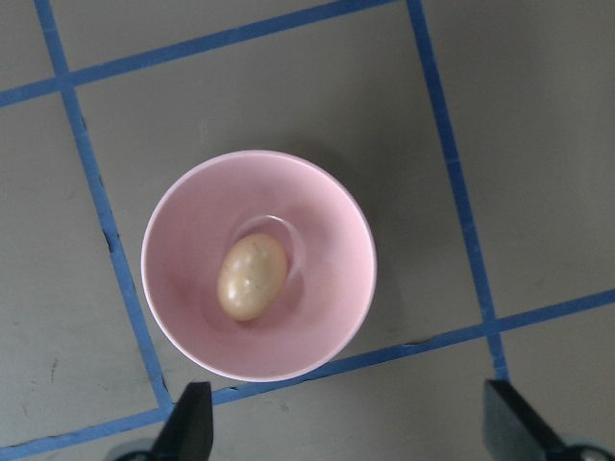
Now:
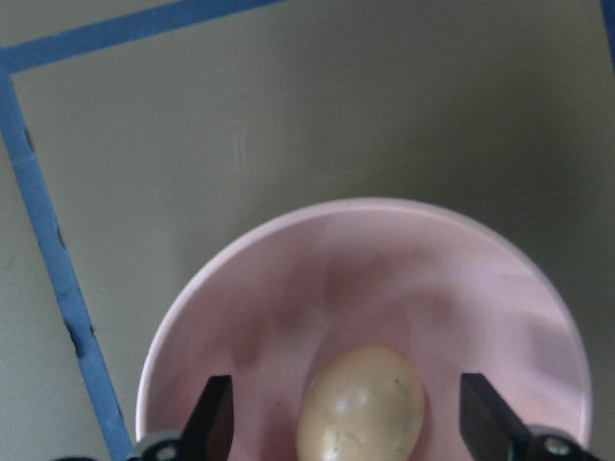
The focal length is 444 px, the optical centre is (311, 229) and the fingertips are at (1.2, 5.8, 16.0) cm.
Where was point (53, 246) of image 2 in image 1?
[96, 185]
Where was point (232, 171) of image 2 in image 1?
[200, 143]
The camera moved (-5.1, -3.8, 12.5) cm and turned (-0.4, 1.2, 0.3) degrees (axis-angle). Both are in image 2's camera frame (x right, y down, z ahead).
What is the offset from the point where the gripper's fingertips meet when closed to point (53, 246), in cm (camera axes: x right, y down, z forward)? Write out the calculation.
Same point in image 1: (96, 185)
Lens distortion: small
With the camera's turn undone = (96, 185) rotated by (0.4, -1.2, -0.3) degrees = (84, 183)
Disparity in y = 183 − 246 = -63 px
Pixels from centre = 183 − 229 = -46 px
Depth = (focal length × move down − pixels from centre × move ahead) / disparity = (444 × (-3.8) − (-46) × 12.5) / (-63) = (-1687.2 − (-575)) / (-63) = -1112.2 / (-63) = 17.7 cm
Right of the camera = (x − centre x) × depth / focal length = (53 − 311) × 17.7 / 444 = -10.3 cm
Down from the camera = (y − centre y) × depth / focal length = (246 − 229) × 17.7 / 444 = 0.7 cm
Offset = (right, down, depth) − fingertips = (-10.3, 0.7, 17.7) − (1.2, 5.8, 16.0) = (-11.5, -5.1, 1.7) cm
Would closing now pinch that exact spot? no
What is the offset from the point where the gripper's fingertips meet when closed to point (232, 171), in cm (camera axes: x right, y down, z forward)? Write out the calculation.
Same point in image 1: (200, 143)
Lens distortion: small
With the camera's turn undone = (200, 143) rotated by (0.4, -1.2, -0.3) degrees = (189, 140)
Disparity in x = 189 − 232 = -43 px
Pixels from centre = 189 − 311 = -122 px
Depth = (focal length × move right − pixels from centre × move ahead) / disparity = (444 × (-5.1) − (-122) × 12.5) / (-43) = (-2264.4 − (-1525)) / (-43) = -739.4 / (-43) = 17.2 cm
Right of the camera = (x − centre x) × depth / focal length = (232 − 311) × 17.2 / 444 = -3.1 cm
Down from the camera = (y − centre y) × depth / focal length = (171 − 229) × 17.2 / 444 = -2.2 cm
Offset = (right, down, depth) − fingertips = (-3.1, -2.2, 17.2) − (1.2, 5.8, 16.0) = (-4.3, -8.0, 1.2) cm
Would closing now pinch that exact spot? no
